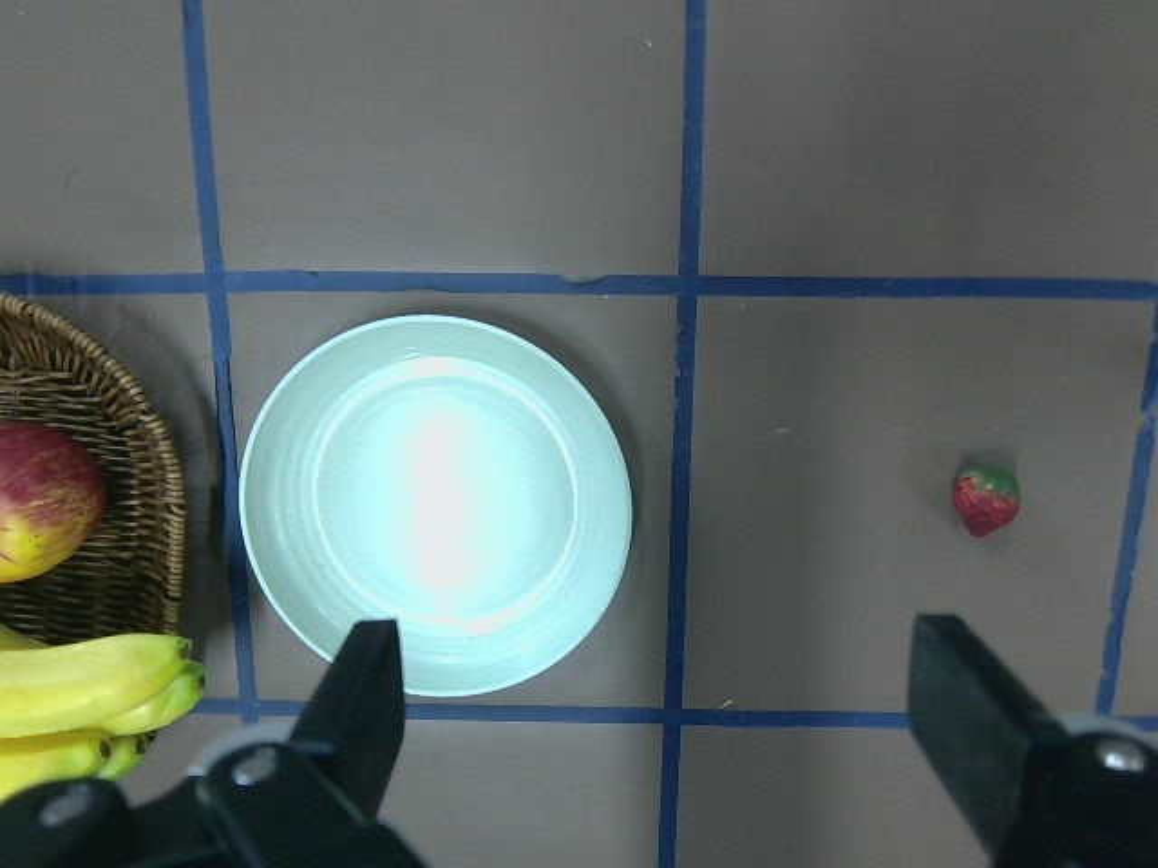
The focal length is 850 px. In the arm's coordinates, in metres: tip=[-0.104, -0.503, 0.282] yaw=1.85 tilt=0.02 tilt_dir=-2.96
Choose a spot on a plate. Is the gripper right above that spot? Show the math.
Plate: at (436, 483)
Where the gripper would land: (627, 404)
Offset right in the picture ≈ -0.100 m
Offset up in the picture ≈ -0.039 m
Picture right, in the arm's axes = (cos(yaw), sin(yaw)) = (cos(1.85), sin(1.85)) = (-0.276, 0.961)
Picture up, in the arm's axes = (-sin(yaw), cos(yaw)) = (-0.961, -0.276)
Move = offset right × picture right + offset up × picture up = -0.100 × (-0.276, 0.961) + (-0.039) × (-0.961, -0.276) = (0.065, -0.085) m
Target = tip + move = (-0.104, -0.503) + (0.065, -0.085) = (-0.039, -0.588) m
Distance to move = √(0.065² + (-0.085)²) = 0.107 m
Lined up (within 0.02 m)? 0.107 ≥ 0.02, so no
